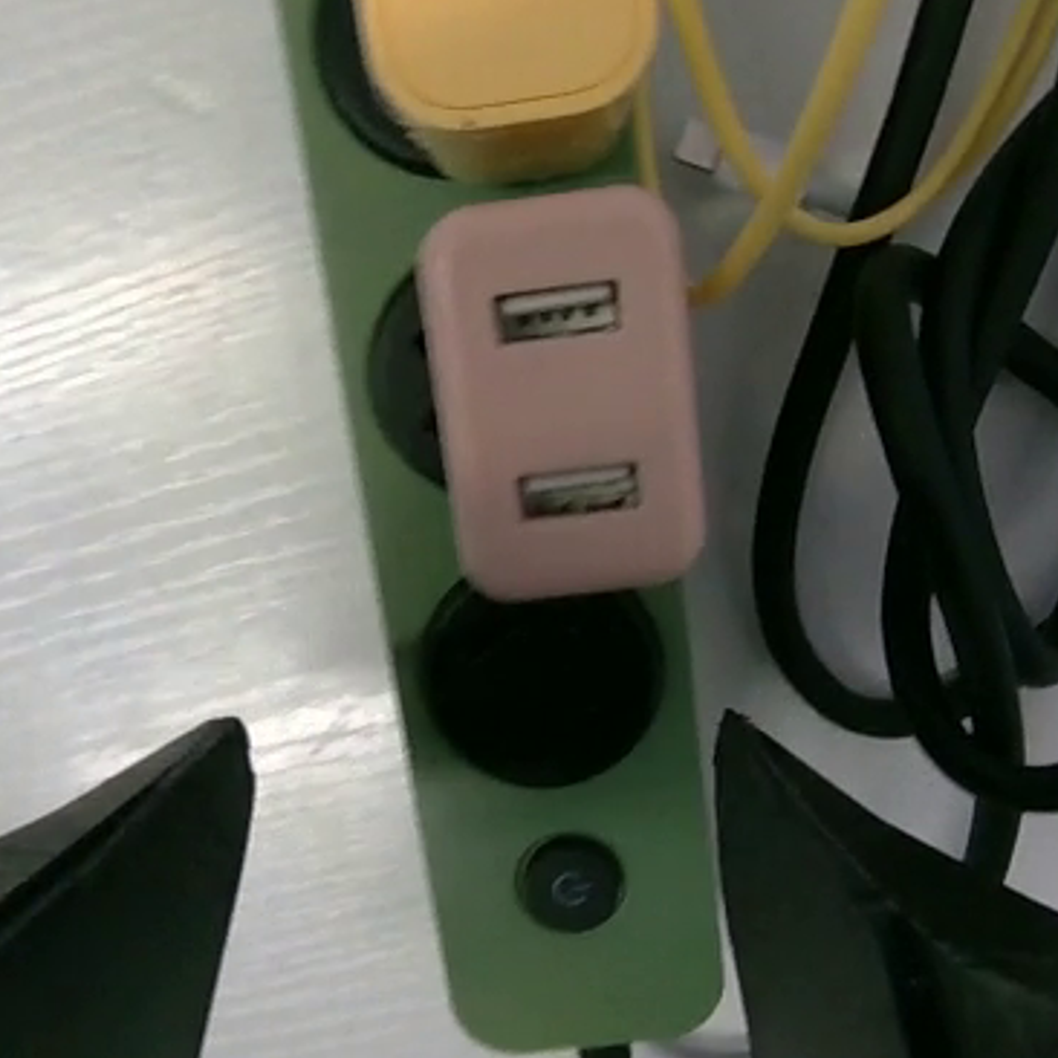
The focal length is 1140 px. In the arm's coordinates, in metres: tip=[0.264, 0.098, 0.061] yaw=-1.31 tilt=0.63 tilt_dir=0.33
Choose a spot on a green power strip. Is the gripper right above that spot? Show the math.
Green power strip: pixel (625, 978)
Going straight down, the gripper lands at: (491, 700)
Offset right in the picture ≈ 0.020 m
Offset up in the picture ≈ -0.048 m
Picture right, in the arm's axes = (cos(yaw), sin(yaw)) = (cos(-1.31), sin(-1.31)) = (0.258, -0.966)
Picture up, in the arm's axes = (-sin(yaw), cos(yaw)) = (0.966, 0.258)
Move = offset right × picture right + offset up × picture up = 0.020 × (0.258, -0.966) + (-0.048) × (0.966, 0.258) = (-0.041, -0.032) m
New position = tip + move = (0.264, 0.098) + (-0.041, -0.032) = (0.223, 0.066) m
Distance to move = √((-0.041)² + (-0.032)²) = 0.052 m
Lined up (within 0.02 m)? 0.052 ≥ 0.02, so no
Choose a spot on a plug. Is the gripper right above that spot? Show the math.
Plug: pixel (556, 296)
Going straight down, the gripper lands at: (491, 700)
Offset right in the picture ≈ 0.010 m
Offset up in the picture ≈ 0.057 m
Picture right, in the arm's axes = (cos(yaw), sin(yaw)) = (cos(-1.31), sin(-1.31)) = (0.258, -0.966)
Picture up, in the arm's axes = (-sin(yaw), cos(yaw)) = (0.966, 0.258)
Move = offset right × picture right + offset up × picture up = 0.010 × (0.258, -0.966) + 0.057 × (0.966, 0.258) = (0.058, 0.005) m
New position = tip + move = (0.264, 0.098) + (0.058, 0.005) = (0.322, 0.103) m
Distance to move = √(0.058² + 0.005²) = 0.058 m
Lined up (within 0.02 m)? 0.058 ≥ 0.02, so no
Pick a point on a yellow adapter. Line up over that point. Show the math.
Yellow adapter: pixel (504, 30)
Going straight down, the gripper lands at: (491, 700)
Offset right in the picture ≈ 0.006 m
Offset up in the picture ≈ 0.081 m
Picture right, in the arm's axes = (cos(yaw), sin(yaw)) = (cos(-1.31), sin(-1.31)) = (0.258, -0.966)
Picture up, in the arm's axes = (-sin(yaw), cos(yaw)) = (0.966, 0.258)
Move = offset right × picture right + offset up × picture up = 0.006 × (0.258, -0.966) + 0.081 × (0.966, 0.258) = (0.080, 0.015) m
New position = tip + move = (0.264, 0.098) + (0.080, 0.015) = (0.344, 0.113) m
Distance to move = √(0.080² + 0.015²) = 0.081 m
Lined up before the move (within 0.02 m)? 0.081 ≥ 0.02, so no
